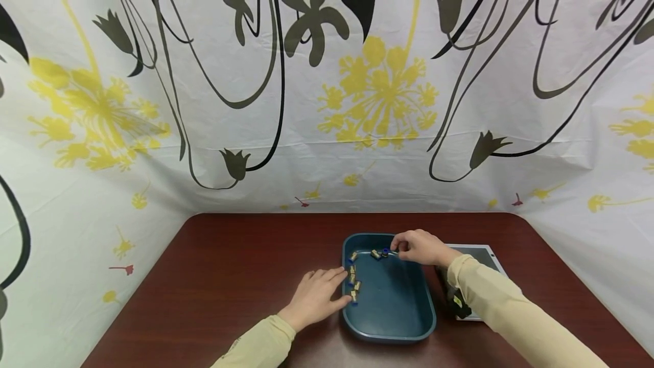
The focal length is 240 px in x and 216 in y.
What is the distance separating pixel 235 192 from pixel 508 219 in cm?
79.3

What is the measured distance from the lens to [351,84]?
467mm

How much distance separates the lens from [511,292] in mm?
326

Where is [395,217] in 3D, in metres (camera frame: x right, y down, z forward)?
(0.224, 0.117, 0.744)

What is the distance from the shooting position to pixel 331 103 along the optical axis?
490mm

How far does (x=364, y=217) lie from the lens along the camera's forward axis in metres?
0.755

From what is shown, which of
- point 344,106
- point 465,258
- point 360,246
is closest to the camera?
point 465,258

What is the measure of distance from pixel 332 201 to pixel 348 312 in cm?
30.6

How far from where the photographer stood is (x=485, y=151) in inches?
23.19

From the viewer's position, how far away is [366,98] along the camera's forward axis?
18.92 inches

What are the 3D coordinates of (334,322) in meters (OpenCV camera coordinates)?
(0.024, 0.303, 0.480)

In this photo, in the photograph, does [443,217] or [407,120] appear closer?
[407,120]

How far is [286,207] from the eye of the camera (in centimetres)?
72.9

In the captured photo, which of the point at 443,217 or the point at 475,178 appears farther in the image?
the point at 443,217

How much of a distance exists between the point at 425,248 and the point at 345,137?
29.8 centimetres

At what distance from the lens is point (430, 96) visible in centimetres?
48.5

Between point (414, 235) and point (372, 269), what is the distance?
6.88 inches

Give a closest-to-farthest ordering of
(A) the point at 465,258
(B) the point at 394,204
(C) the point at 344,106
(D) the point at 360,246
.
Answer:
1. (A) the point at 465,258
2. (C) the point at 344,106
3. (D) the point at 360,246
4. (B) the point at 394,204

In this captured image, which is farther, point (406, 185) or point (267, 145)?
point (406, 185)

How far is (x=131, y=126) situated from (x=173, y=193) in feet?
0.698

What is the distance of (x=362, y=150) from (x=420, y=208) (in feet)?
0.964

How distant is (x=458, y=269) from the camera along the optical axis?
379 mm

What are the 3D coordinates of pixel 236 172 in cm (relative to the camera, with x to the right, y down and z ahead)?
(-20.9, -3.0, 60.3)
